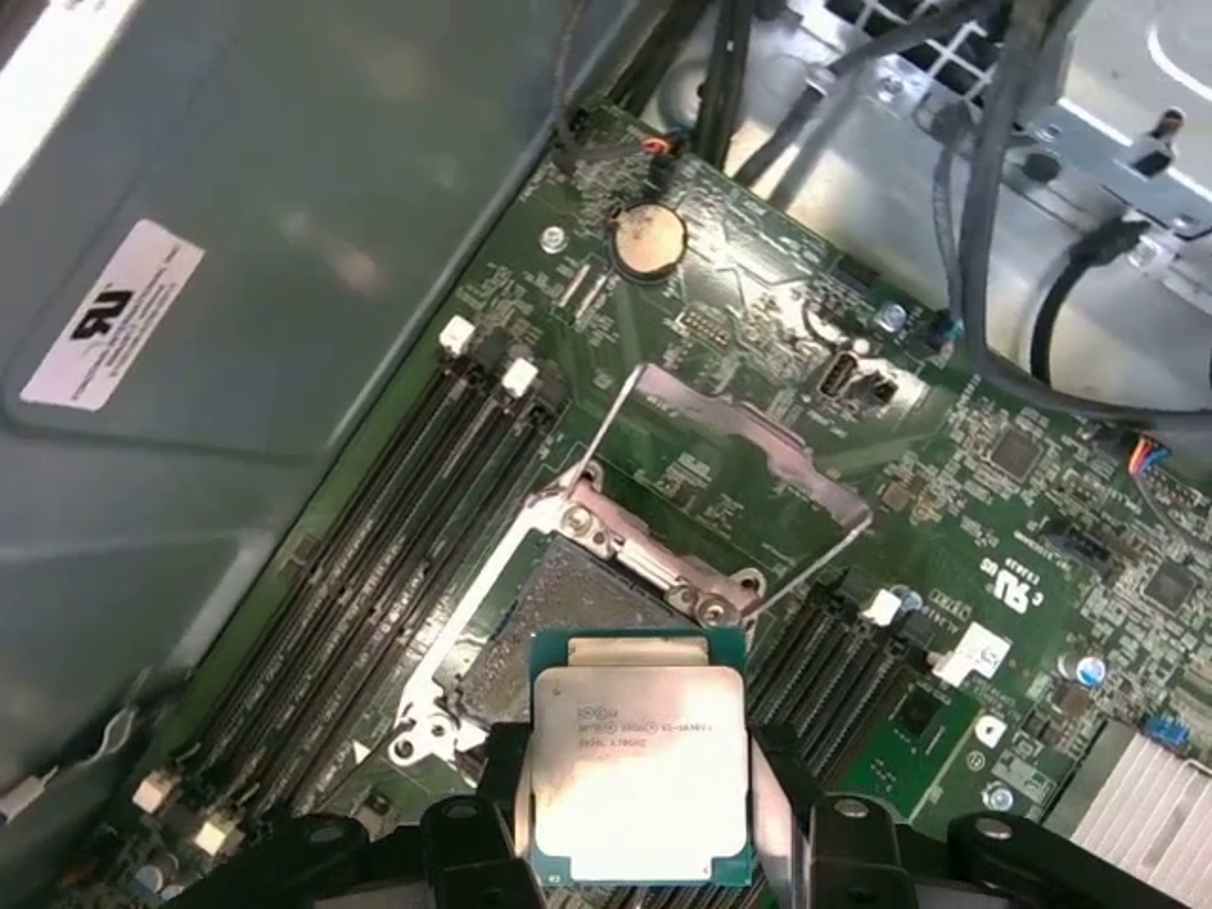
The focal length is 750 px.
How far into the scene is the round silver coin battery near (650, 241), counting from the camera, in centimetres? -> 21.3 centimetres.
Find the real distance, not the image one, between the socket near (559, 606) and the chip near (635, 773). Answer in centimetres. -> 6.8 centimetres.
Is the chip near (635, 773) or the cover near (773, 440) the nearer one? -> The chip.
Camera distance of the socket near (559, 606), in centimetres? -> 21.2 centimetres.
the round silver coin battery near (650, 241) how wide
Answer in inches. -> 0.8 inches.
